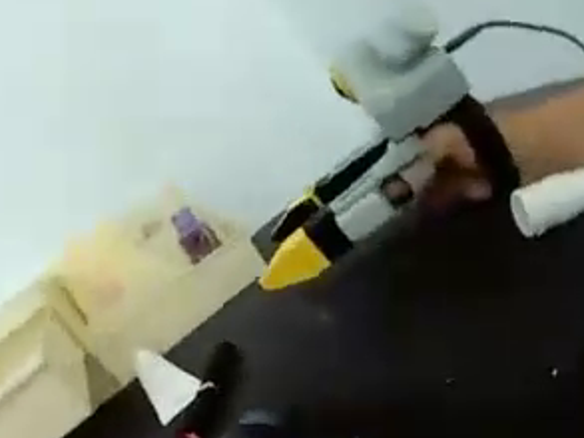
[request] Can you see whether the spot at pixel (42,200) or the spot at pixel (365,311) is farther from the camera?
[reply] The spot at pixel (42,200).
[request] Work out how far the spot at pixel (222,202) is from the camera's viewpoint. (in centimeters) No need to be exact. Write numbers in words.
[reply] Sixty-seven centimetres.
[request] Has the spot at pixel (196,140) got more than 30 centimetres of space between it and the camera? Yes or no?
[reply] Yes.
